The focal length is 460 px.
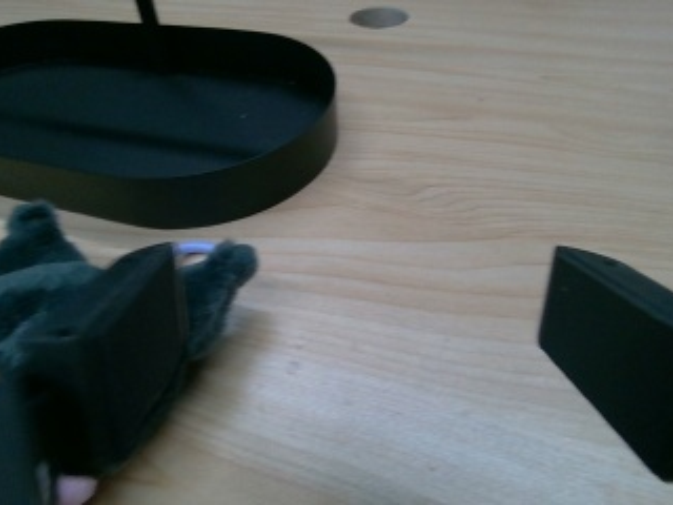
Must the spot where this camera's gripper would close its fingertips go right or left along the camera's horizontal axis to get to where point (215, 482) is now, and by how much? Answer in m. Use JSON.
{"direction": "left", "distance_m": 0.041}

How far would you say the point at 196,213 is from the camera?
204mm

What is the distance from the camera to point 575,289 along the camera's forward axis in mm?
87

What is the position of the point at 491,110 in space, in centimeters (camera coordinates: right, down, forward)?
(9.2, -8.4, 27.4)

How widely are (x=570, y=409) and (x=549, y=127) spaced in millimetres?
171

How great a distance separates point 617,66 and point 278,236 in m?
0.263

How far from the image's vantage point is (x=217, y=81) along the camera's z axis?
0.307 metres

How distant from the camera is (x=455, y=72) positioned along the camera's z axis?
1.017 ft

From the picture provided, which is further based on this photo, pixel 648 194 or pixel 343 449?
pixel 648 194

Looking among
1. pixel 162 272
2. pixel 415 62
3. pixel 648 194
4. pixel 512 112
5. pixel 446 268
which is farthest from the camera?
pixel 415 62

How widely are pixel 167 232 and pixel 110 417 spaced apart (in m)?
0.154

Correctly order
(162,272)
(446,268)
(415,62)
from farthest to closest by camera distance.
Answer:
(415,62) → (446,268) → (162,272)

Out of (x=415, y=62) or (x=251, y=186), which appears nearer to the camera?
(x=251, y=186)

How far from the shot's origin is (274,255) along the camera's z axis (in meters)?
0.197

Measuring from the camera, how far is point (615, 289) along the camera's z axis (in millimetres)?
79

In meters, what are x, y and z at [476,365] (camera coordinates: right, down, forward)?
(0.048, 0.039, 0.158)

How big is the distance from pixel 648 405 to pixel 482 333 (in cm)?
9.5

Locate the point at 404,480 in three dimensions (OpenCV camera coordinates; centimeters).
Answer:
(2.0, 6.6, 13.3)

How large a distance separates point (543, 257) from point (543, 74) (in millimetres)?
171

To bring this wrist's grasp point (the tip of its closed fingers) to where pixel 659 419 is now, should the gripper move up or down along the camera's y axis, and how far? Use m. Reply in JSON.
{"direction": "down", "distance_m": 0.017}

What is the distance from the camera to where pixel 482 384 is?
15.3 centimetres

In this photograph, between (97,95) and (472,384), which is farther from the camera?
(97,95)

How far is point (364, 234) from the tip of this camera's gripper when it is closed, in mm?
93

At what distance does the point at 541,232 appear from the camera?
0.661 feet

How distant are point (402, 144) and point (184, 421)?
17.8 cm

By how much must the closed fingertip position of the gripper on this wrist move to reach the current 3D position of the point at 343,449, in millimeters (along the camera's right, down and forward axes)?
(-3, 52, 27)

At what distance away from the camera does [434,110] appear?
0.906ft
